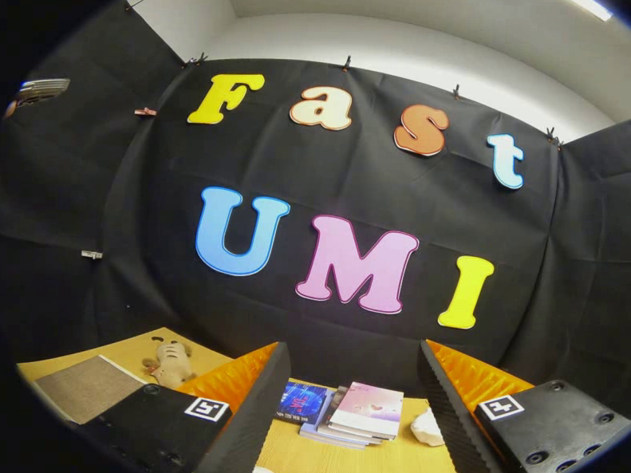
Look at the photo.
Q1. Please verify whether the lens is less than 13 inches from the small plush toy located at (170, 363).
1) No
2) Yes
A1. 1) No

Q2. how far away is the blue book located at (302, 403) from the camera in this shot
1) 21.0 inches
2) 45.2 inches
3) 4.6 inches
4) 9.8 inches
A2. 1) 21.0 inches

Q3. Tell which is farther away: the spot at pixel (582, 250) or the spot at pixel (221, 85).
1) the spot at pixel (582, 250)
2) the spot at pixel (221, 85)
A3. 2) the spot at pixel (221, 85)

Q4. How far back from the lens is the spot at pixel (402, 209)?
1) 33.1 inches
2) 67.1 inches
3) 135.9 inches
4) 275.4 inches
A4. 1) 33.1 inches

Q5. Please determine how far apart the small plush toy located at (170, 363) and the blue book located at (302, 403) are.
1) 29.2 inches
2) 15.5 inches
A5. 2) 15.5 inches

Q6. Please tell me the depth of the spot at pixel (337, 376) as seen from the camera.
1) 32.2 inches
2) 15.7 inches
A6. 1) 32.2 inches

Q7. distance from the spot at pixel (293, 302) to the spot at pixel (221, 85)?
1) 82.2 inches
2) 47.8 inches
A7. 2) 47.8 inches

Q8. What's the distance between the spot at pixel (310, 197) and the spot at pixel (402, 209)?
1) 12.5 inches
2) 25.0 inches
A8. 1) 12.5 inches

